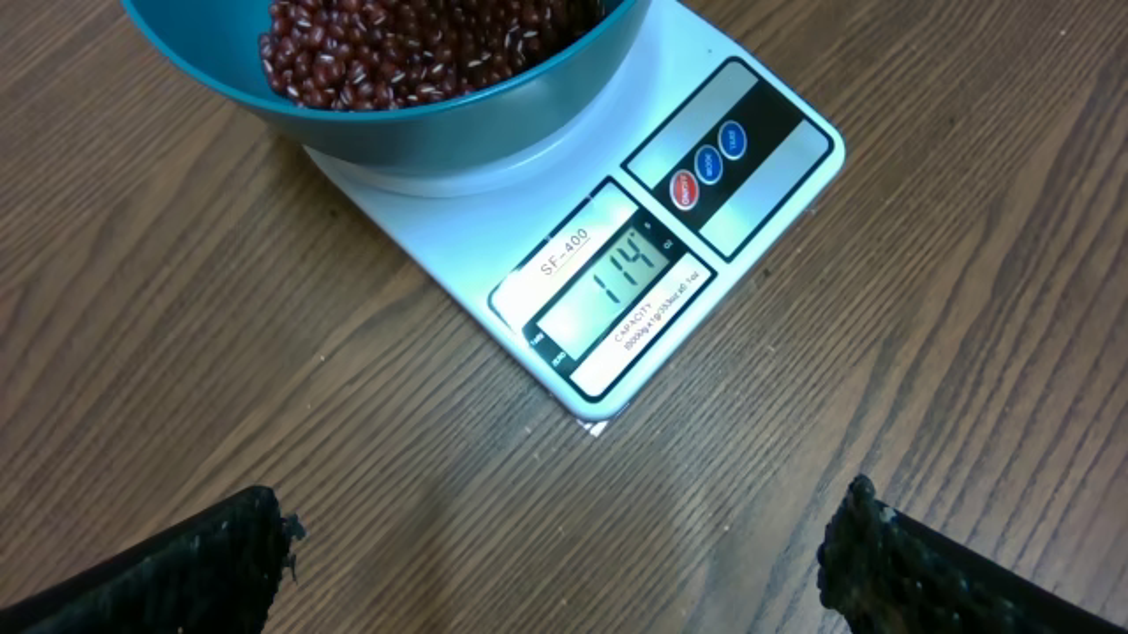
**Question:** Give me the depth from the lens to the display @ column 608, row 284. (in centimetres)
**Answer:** 21.2 centimetres

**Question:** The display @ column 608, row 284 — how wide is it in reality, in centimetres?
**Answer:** 2.1 centimetres

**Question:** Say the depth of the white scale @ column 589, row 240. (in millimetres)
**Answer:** 214 millimetres

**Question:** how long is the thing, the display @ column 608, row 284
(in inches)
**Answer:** 2.0 inches

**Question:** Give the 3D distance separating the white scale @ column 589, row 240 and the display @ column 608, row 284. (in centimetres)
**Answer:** 1.8 centimetres

